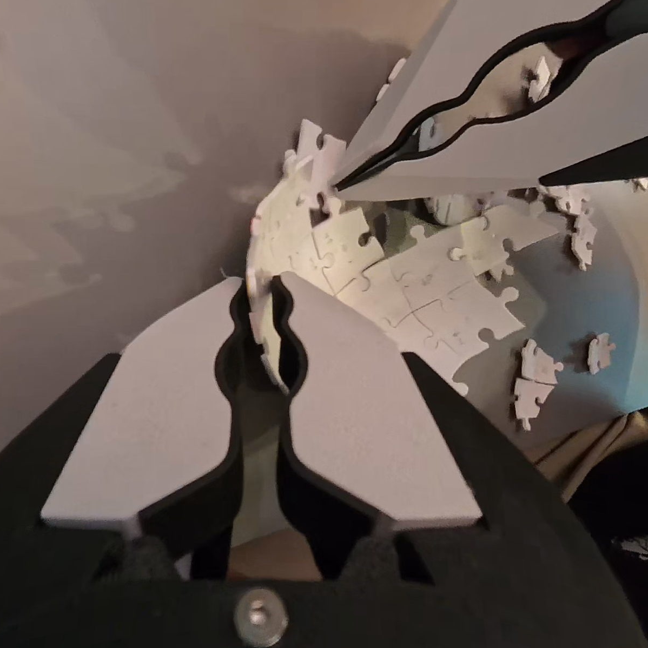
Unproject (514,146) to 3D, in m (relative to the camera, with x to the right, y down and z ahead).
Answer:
(0.053, -0.052, 0.136)

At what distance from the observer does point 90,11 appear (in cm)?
10.9

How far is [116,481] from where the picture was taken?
64 mm

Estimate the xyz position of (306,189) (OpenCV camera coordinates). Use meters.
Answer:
(-0.008, -0.048, 0.156)

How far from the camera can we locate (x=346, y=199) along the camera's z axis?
172 millimetres

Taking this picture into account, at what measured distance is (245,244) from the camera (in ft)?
0.48

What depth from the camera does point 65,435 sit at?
7.0 centimetres

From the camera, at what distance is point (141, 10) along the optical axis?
0.387 feet

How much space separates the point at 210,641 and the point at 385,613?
0.02 m

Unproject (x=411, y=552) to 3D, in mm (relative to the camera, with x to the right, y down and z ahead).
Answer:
(11, 31, 63)

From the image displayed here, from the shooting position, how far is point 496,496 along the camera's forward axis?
0.07 m

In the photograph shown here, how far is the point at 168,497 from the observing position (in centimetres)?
6.3

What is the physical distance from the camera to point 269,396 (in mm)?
158
